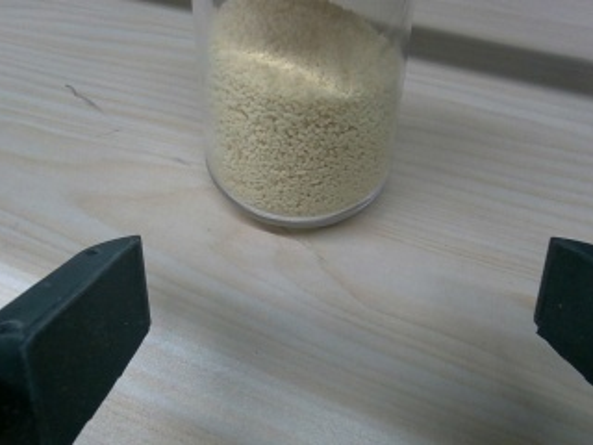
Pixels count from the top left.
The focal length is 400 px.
How far away does the spot at [499, 147] sit from the point where this was shot?
Answer:
Somewhere near 9.0 inches.
Is the spot at [328, 147] out past 3 inches from the camera?
Answer:
yep
depth of the spot at [401, 128]
Answer:
The depth is 9.3 inches.
Which of the two, the spot at [495, 71] or the spot at [197, 290], is further from the camera?
Answer:
My answer is the spot at [495, 71].
